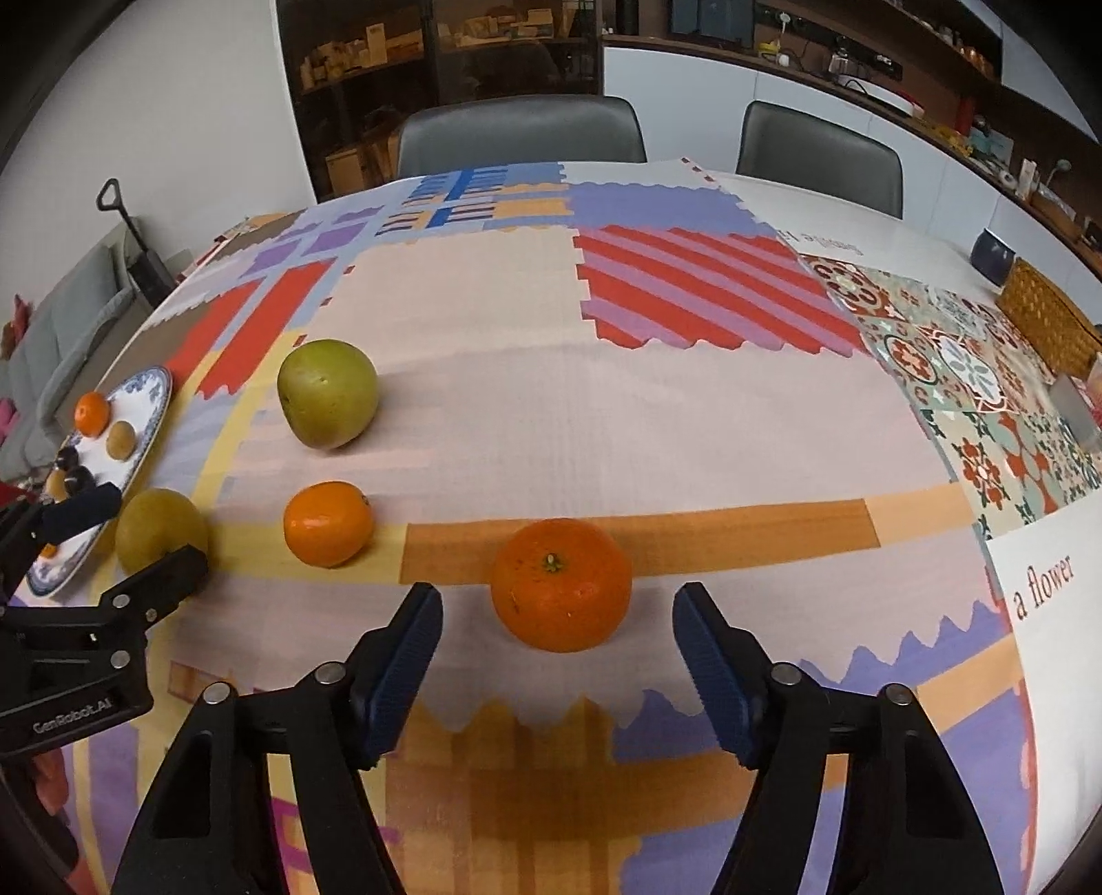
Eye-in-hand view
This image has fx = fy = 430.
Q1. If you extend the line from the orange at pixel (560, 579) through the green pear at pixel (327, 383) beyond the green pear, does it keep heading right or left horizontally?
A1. left

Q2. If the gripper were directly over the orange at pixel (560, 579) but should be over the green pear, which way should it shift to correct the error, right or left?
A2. left

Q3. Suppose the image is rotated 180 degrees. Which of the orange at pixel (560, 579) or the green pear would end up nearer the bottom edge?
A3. the green pear

